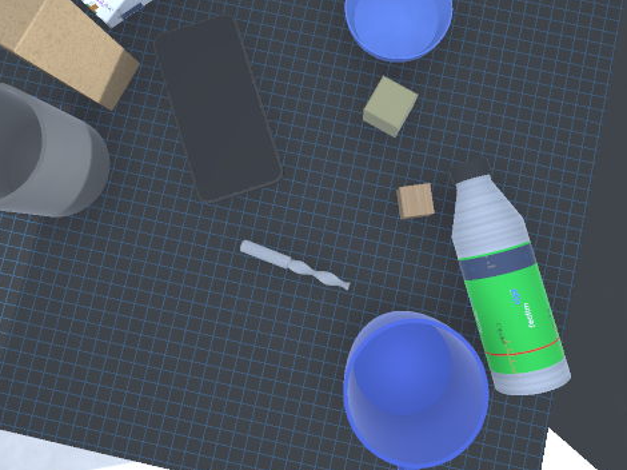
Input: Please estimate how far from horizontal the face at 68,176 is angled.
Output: 90 degrees
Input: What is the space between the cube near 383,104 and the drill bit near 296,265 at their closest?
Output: 0.12 metres
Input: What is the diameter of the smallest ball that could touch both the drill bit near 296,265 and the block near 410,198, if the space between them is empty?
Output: 0.06 metres
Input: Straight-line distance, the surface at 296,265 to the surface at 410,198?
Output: 0.10 metres
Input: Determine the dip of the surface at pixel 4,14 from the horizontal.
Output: 0 degrees
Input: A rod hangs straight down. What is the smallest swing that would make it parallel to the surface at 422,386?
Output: 90 degrees
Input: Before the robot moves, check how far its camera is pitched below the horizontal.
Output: 85 degrees
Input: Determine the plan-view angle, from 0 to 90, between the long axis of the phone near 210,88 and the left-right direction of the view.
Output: 72 degrees
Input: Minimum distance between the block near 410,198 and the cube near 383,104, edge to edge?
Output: 0.04 metres
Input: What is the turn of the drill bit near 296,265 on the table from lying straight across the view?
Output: 21 degrees
